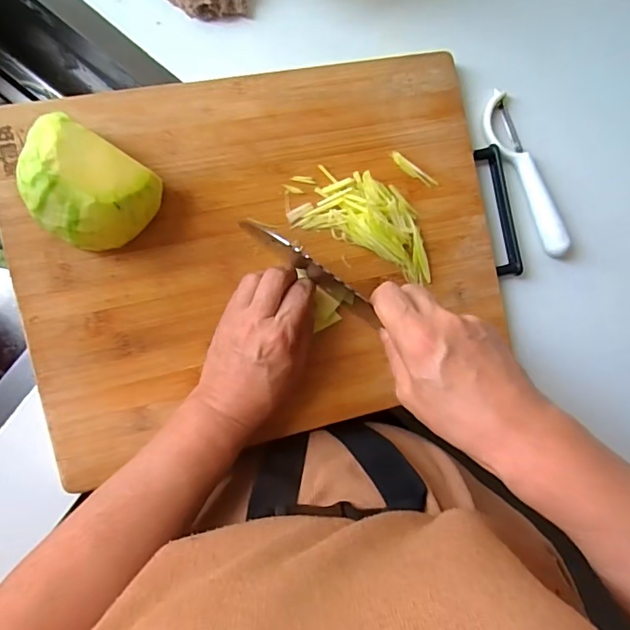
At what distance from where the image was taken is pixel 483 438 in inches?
9.99

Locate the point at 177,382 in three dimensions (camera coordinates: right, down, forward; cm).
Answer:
(-10.7, 5.3, 36.4)

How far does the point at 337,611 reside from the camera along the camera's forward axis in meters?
0.195

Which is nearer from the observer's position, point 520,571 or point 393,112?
point 520,571

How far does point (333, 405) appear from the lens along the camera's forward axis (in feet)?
1.264

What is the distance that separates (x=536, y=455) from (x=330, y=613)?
0.130 metres

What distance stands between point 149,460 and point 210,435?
0.041 metres

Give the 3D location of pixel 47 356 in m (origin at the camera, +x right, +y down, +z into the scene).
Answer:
(-0.197, 0.030, 0.344)

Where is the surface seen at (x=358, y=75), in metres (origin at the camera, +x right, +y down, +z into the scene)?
(0.037, -0.201, 0.391)

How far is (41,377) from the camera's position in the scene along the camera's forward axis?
1.120 ft

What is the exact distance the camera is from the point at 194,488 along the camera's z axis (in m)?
0.301

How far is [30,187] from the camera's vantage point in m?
0.295

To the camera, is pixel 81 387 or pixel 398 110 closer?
pixel 81 387

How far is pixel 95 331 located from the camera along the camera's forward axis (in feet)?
1.150

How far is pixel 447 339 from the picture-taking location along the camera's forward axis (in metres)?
0.263

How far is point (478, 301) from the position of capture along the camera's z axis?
41.6 centimetres

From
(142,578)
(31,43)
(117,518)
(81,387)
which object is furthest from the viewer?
(31,43)

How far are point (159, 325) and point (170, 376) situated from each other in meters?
0.041

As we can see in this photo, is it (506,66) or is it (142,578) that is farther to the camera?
(506,66)

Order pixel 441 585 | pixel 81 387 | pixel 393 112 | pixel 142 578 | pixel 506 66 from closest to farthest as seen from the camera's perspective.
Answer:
pixel 441 585
pixel 142 578
pixel 81 387
pixel 393 112
pixel 506 66

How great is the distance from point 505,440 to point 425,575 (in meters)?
0.082

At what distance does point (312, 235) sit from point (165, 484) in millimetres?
216

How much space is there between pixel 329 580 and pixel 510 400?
0.131 metres
